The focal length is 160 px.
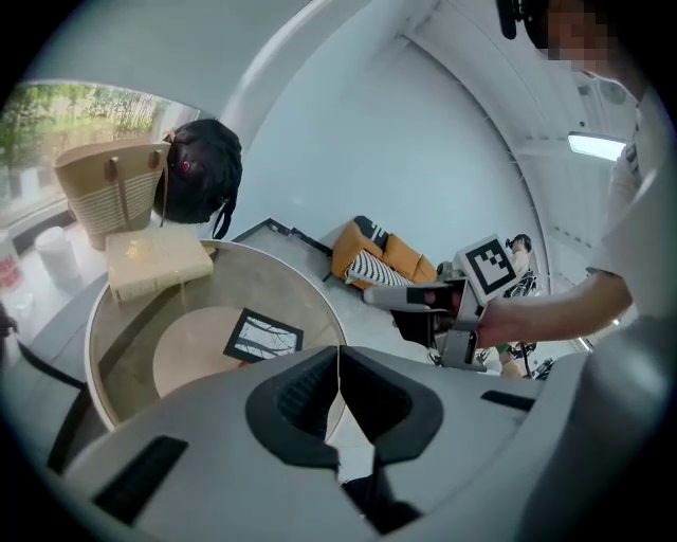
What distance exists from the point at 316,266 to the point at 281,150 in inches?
50.85

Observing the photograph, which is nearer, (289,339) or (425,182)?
(289,339)

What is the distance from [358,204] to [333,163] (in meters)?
0.53

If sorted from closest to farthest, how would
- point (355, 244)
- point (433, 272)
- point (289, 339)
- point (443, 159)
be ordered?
point (289, 339) < point (355, 244) < point (443, 159) < point (433, 272)

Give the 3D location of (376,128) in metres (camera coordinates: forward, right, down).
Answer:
(1.352, 0.403, -1.482)

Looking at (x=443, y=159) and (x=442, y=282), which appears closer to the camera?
(x=442, y=282)

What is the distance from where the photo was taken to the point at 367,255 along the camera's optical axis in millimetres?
1692

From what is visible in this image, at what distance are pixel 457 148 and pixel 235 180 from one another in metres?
2.36

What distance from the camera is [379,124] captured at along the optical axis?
1.33 metres

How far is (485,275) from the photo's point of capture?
140 millimetres

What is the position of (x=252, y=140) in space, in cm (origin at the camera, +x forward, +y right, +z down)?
(57.3, -39.7, -59.6)

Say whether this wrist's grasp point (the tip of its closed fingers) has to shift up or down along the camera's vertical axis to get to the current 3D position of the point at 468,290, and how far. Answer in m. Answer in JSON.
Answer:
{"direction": "up", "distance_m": 0.029}

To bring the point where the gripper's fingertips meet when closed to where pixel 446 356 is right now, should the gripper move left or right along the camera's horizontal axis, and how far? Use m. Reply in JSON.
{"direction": "right", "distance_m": 0.125}

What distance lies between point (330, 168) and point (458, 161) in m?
1.60

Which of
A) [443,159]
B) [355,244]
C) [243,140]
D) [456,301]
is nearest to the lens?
[456,301]

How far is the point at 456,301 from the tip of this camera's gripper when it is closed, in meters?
0.14

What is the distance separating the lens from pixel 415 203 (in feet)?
5.80

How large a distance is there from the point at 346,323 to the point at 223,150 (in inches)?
52.38

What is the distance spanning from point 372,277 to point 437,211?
1319mm

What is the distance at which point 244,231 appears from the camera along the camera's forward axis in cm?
121.3

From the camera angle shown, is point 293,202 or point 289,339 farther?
point 293,202

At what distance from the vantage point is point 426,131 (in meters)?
1.34

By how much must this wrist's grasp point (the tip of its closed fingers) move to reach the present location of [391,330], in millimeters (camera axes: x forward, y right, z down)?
(1474, 563, 607)

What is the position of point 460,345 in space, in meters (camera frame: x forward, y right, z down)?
(0.154, 0.148, 0.093)

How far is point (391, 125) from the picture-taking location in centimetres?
133.1

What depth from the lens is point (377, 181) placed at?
1.65 meters

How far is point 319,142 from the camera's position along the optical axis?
140.9 centimetres
